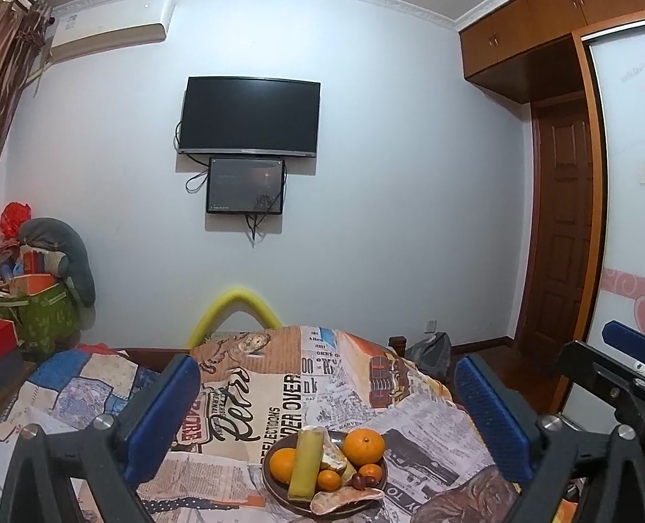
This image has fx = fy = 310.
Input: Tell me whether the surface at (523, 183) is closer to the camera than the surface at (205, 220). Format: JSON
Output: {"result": false}
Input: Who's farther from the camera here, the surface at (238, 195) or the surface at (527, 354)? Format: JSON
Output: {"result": "surface at (527, 354)"}
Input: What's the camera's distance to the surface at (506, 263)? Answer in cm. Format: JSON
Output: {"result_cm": 215}
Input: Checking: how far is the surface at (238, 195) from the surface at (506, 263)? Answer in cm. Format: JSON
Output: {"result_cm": 202}
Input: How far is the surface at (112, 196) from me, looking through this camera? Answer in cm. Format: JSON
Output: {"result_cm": 141}
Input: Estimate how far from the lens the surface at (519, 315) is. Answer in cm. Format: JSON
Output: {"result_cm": 214}
